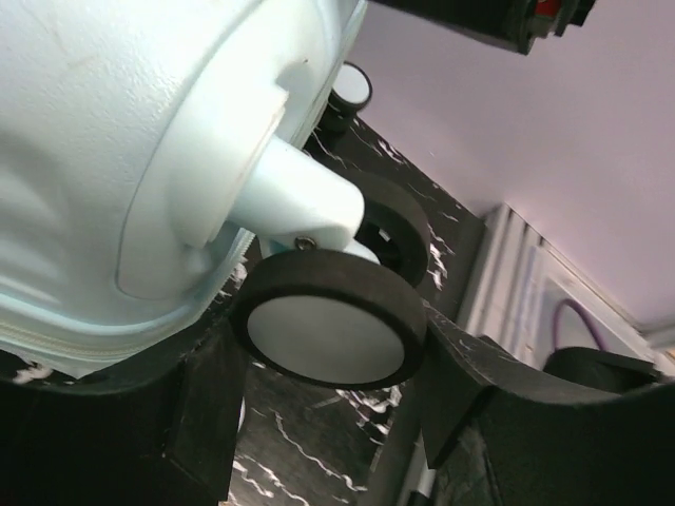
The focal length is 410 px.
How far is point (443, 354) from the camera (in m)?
0.11
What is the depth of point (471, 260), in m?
0.48
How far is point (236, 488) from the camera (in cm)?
26.3
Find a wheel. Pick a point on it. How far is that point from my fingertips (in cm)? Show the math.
Where the fingertips would meet: at (333, 310), depth ≈ 14.9 cm
Wheel: at (327, 316), depth ≈ 9.8 cm
Forward = object depth − fingertip depth = 9.8 − 14.9 = -5.1 cm
Right of the fingertips ≈ -0.1 cm
Down from the fingertips ≈ -0.5 cm
Straight-line distance = √(forward² + right² + down²) = √((-5.1)² + (-0.1)² + (-0.5)²) = 5.1 cm
